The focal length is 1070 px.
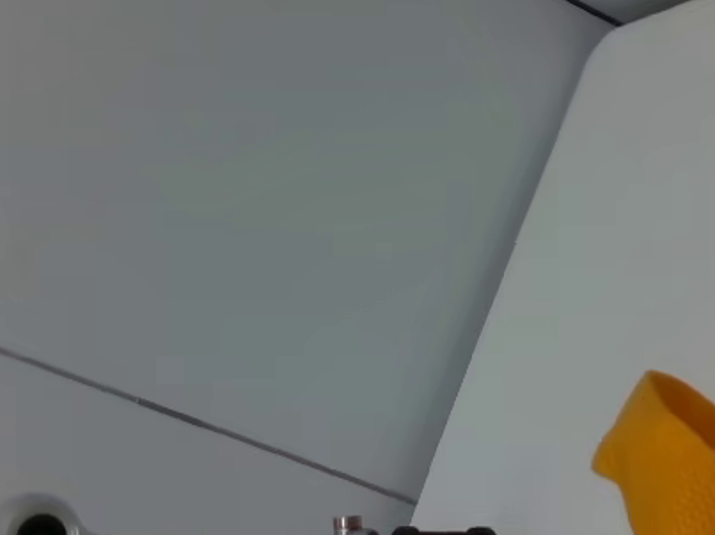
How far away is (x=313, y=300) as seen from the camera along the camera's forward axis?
81.4cm

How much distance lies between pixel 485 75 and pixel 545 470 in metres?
0.33

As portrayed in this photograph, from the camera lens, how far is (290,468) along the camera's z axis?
0.81 m

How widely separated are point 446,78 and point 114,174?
0.881 ft

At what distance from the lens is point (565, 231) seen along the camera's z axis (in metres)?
0.78

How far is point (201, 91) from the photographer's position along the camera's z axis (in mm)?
785

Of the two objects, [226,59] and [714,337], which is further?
[226,59]

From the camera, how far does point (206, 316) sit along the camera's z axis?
790mm

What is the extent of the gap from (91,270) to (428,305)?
0.848ft

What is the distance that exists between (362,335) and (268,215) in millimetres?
118

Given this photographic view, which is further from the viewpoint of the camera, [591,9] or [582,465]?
[591,9]

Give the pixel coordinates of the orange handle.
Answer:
(689, 500)

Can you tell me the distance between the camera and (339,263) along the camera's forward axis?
2.690ft

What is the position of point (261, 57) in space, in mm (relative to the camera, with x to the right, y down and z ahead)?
(-72, -158, 797)

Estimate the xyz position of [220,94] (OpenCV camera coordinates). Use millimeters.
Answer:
(-101, -128, 789)

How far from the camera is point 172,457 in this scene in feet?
2.57

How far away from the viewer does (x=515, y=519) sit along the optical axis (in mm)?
682
